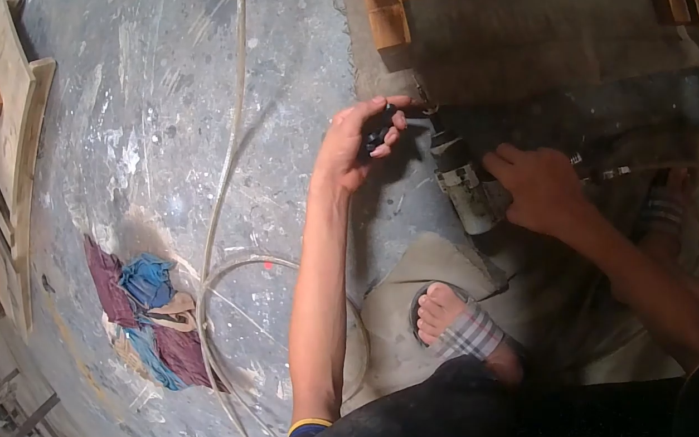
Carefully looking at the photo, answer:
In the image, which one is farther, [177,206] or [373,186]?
[177,206]

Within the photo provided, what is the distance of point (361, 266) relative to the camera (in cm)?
51.5

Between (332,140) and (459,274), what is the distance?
0.840ft

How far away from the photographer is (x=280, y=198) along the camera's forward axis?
51.0cm

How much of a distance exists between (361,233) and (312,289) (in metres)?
0.145

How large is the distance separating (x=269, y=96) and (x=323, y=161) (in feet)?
0.551

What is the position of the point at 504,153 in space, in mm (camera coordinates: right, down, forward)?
(171, -72, 346)

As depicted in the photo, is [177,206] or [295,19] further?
[177,206]

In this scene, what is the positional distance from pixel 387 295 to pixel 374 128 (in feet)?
0.827

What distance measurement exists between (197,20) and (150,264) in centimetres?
45.5

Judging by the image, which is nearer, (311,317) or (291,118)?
(311,317)

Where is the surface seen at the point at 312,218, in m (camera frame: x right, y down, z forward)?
(-0.042, 0.000, 0.392)

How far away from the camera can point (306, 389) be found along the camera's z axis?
0.350 meters

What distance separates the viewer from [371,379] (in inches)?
22.13

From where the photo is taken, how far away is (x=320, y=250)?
38.8 centimetres

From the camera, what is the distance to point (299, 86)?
0.459 m

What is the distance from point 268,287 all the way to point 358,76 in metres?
0.364

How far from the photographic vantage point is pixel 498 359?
41.4 cm

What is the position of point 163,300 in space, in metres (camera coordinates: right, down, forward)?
(-0.379, 0.164, 0.599)

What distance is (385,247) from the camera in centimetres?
50.0

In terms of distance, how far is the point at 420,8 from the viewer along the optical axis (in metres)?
0.384
